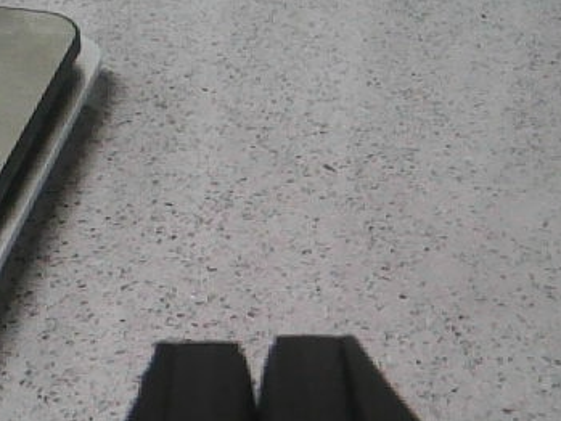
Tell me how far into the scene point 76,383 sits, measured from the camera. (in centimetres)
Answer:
around 25.5 centimetres
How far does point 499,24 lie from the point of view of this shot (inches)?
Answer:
around 17.7 inches
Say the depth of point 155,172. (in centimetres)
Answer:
around 33.4 centimetres
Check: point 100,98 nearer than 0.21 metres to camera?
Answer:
no
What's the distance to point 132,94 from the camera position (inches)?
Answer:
around 14.7 inches
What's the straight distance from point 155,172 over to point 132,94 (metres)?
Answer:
around 0.059 metres
